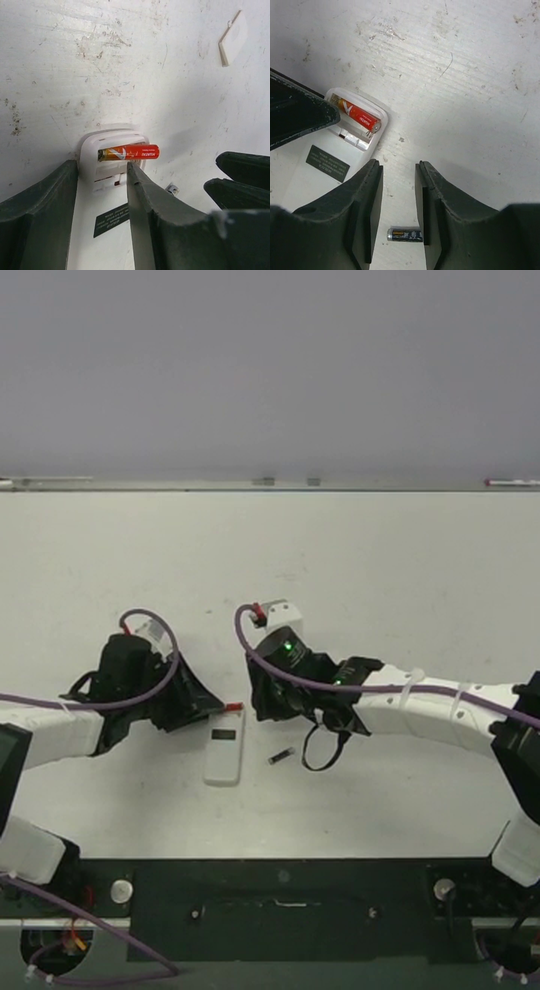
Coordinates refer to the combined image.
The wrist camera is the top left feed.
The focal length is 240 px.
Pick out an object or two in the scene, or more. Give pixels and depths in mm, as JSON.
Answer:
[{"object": "remote control", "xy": [95, 196], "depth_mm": 151}, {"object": "red battery", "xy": [129, 152], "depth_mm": 157}]

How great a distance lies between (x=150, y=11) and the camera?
16.2 centimetres

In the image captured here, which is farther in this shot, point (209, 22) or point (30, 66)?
point (209, 22)

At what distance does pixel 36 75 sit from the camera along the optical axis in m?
0.114

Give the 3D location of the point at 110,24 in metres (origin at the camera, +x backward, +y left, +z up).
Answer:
(-0.140, 0.014, 0.063)

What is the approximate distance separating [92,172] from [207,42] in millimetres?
164

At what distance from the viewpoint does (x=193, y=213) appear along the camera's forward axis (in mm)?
73

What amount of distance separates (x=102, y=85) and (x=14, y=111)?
0.185 feet

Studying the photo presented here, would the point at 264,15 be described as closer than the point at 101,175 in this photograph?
No

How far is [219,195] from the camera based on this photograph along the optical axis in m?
0.169

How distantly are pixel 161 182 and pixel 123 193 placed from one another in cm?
8.1

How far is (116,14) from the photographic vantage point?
0.141m

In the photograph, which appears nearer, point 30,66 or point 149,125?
point 30,66

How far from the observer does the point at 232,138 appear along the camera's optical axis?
37.1cm

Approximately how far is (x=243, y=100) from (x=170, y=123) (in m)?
0.177

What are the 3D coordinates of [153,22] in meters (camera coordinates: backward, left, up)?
(-0.167, -0.012, 0.076)

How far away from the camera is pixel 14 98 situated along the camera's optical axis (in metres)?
0.110

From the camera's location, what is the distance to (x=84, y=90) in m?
0.140
